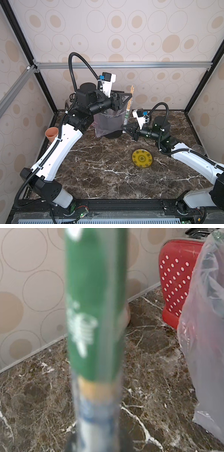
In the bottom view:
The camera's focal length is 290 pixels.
Operator: depth of the spot at pixel (31,297)
[A] 0.69 metres [B] 1.74 metres [C] 1.10 metres [D] 2.75 metres
Robot: A
Operator: What's the spatial distance between the spot at pixel (172,284) and the spot at pixel (16,425)?
[A] 0.38 metres [B] 0.65 metres
Robot: A
Operator: How far off is the spot at pixel (208,258) from the spot at pixel (31,297)?
[A] 0.12 metres [B] 0.25 metres [C] 0.52 metres [D] 0.06 metres
Robot: C
Operator: Tell me the distance from the viewpoint to the spot at pixel (208,258).
[A] 0.38 metres [B] 0.26 metres [C] 0.17 metres
Robot: B
Operator: Is the spot at pixel (172,284) further back in the scene than the spot at pixel (192,261)?
[A] Yes [B] No
Robot: A
Operator: need distance the spot at pixel (192,261) to the spot at pixel (173,328)
[A] 0.33 metres [B] 0.19 metres [C] 1.02 metres [D] 0.58 metres
Robot: B
